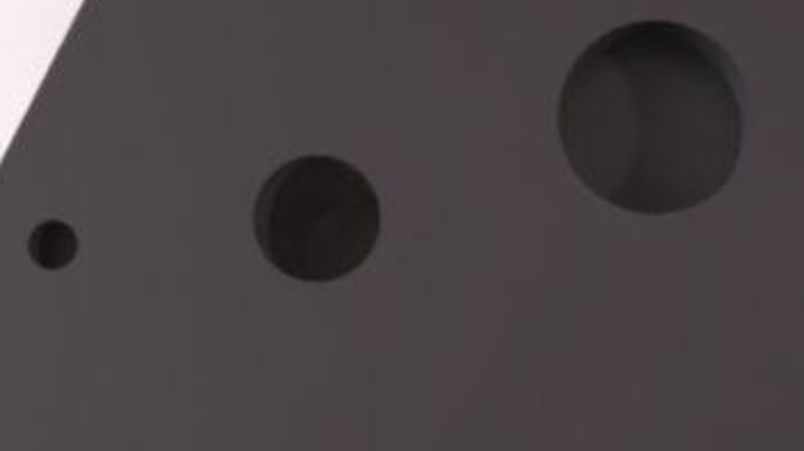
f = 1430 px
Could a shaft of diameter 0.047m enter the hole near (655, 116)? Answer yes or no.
No.
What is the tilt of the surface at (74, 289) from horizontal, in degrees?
0°.
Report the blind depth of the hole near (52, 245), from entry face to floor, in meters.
0.006m.
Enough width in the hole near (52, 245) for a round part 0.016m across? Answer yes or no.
No.
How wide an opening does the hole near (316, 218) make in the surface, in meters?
0.021m.
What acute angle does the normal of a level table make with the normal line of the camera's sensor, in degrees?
9°.
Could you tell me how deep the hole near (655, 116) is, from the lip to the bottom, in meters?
0.012m.
